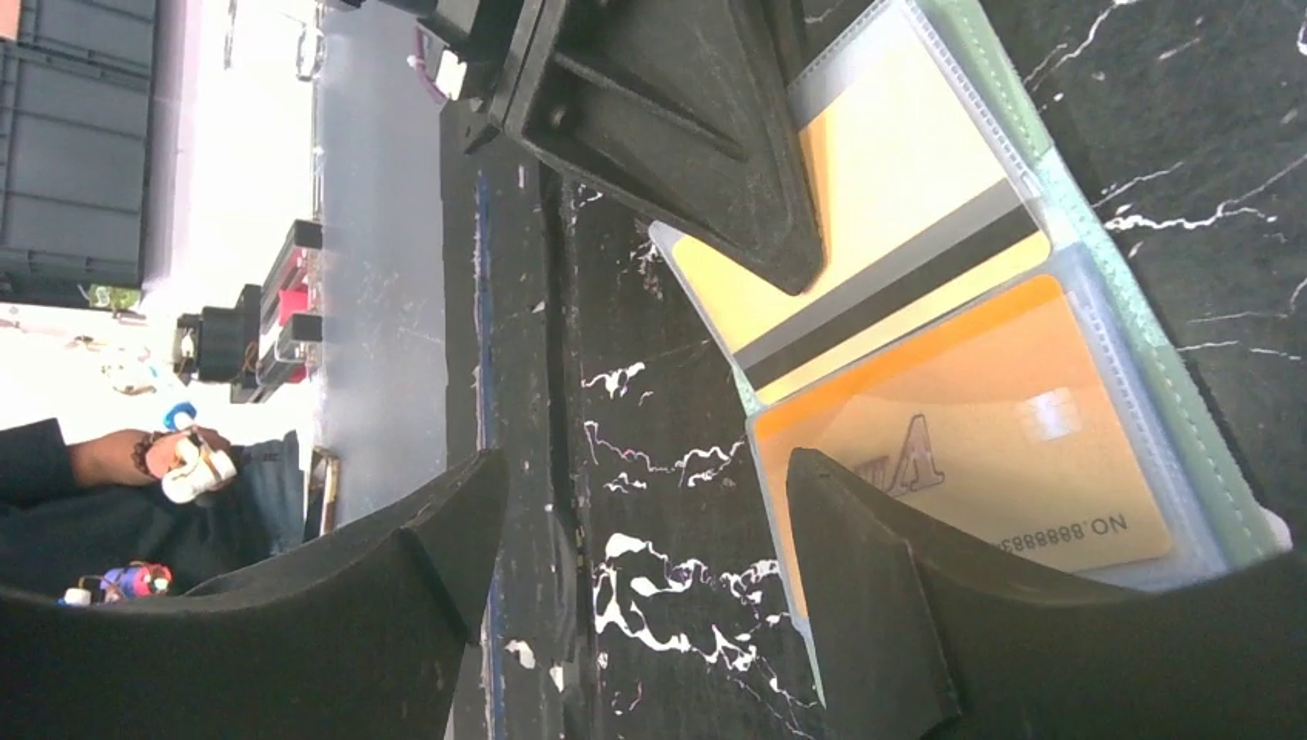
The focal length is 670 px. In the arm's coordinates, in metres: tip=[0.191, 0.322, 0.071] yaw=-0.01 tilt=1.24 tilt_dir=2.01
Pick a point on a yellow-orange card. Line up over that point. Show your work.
Yellow-orange card: at (968, 420)
Spot straight below the gripper: (814, 464)
Gap right in the image ≈ 0.052 m
Gap up in the image ≈ 0.008 m
Image right, in the arm's axes = (cos(yaw), sin(yaw)) = (cos(-0.01), sin(-0.01)) = (1.000, -0.010)
Image up, in the arm's axes = (-sin(yaw), cos(yaw)) = (0.010, 1.000)
Move = gap right × image right + gap up × image up = 0.052 × (1.000, -0.010) + 0.008 × (0.010, 1.000) = (0.052, 0.007) m
New position = tip + move = (0.191, 0.322) + (0.052, 0.007) = (0.243, 0.329) m
Distance to move = √(0.052² + 0.007²) = 0.052 m
Lined up to begin with (within 0.02 m)? 0.052 ≥ 0.02, so no
